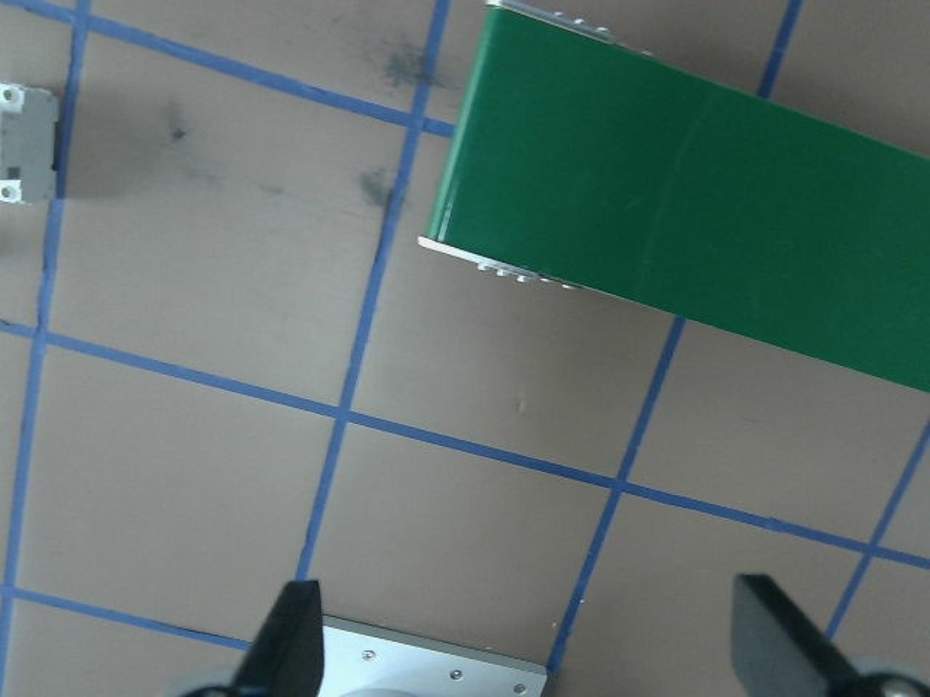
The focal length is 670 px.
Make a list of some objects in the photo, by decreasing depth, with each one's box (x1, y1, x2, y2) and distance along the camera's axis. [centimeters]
- white metal plate: [320, 617, 546, 697], 59.1 cm
- white metal plate: [418, 237, 577, 289], 45.4 cm
- green rectangular board: [421, 7, 930, 391], 43.3 cm

